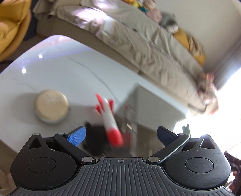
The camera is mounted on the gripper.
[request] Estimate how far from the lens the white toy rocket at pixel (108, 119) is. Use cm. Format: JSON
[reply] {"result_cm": 28.7}
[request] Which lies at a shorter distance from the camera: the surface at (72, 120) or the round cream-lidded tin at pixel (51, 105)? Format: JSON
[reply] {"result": "round cream-lidded tin at pixel (51, 105)"}
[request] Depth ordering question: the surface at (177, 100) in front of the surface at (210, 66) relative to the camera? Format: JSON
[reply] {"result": true}
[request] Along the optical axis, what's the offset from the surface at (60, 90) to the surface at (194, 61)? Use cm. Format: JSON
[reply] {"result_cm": 113.2}
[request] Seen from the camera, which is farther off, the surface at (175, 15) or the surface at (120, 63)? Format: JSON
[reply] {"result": "surface at (175, 15)"}
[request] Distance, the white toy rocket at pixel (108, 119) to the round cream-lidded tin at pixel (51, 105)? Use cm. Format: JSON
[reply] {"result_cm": 16.0}
